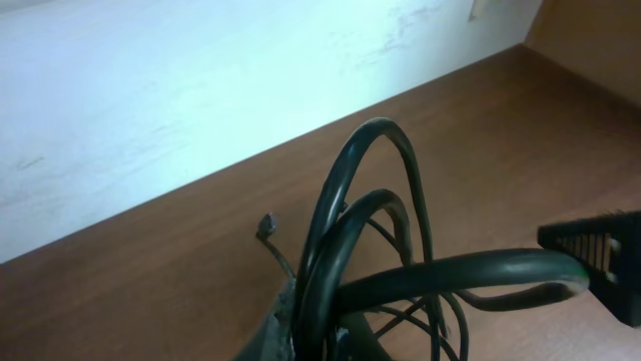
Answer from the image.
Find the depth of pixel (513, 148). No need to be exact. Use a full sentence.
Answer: Relative to the camera, pixel (513, 148) sits at a depth of 65 centimetres.
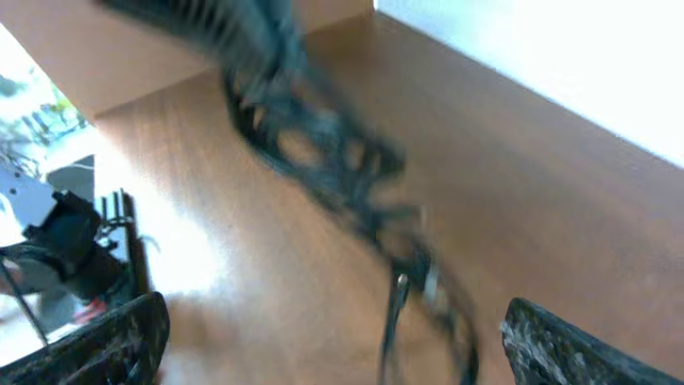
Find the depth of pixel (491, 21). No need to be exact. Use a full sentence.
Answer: Relative to the camera, pixel (491, 21) sits at a depth of 67 centimetres.
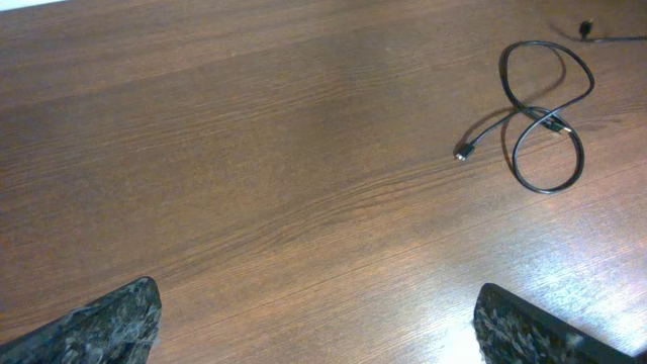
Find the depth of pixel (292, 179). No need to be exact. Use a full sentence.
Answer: Relative to the camera, pixel (292, 179) sits at a depth of 44 centimetres.
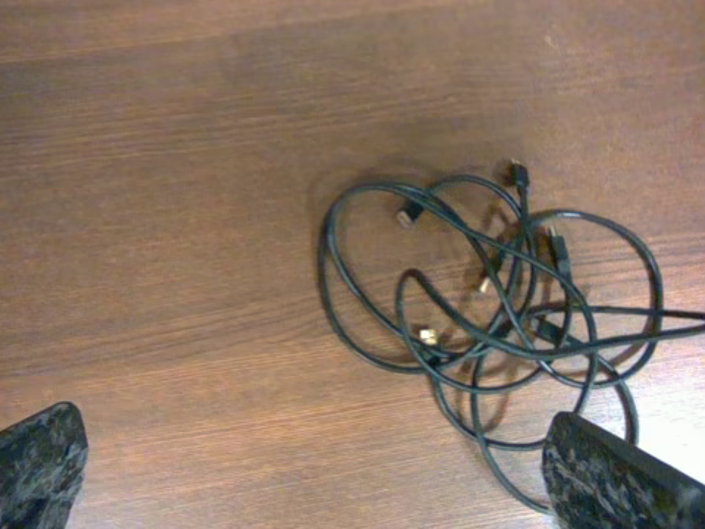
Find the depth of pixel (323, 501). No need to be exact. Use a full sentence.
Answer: Relative to the camera, pixel (323, 501) sits at a depth of 37 centimetres.
